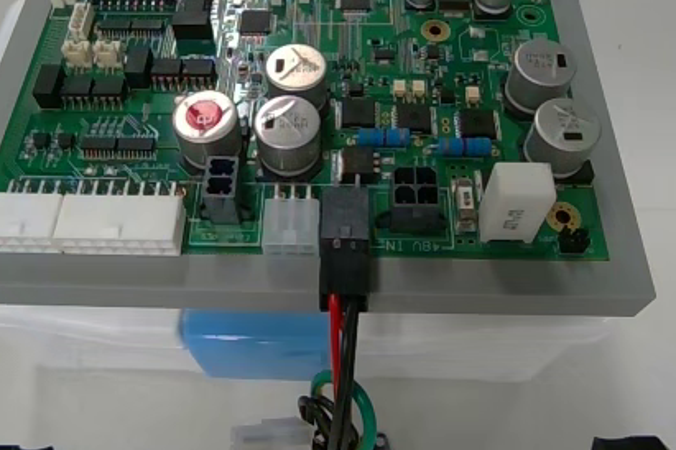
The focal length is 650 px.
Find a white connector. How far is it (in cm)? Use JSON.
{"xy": [9, 220], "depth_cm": 16.4}
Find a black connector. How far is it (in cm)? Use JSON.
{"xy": [346, 229], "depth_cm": 16.0}
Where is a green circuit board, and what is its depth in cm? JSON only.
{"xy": [444, 64], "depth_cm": 20.6}
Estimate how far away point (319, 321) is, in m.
0.211
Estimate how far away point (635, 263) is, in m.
0.169
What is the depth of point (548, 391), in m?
0.302
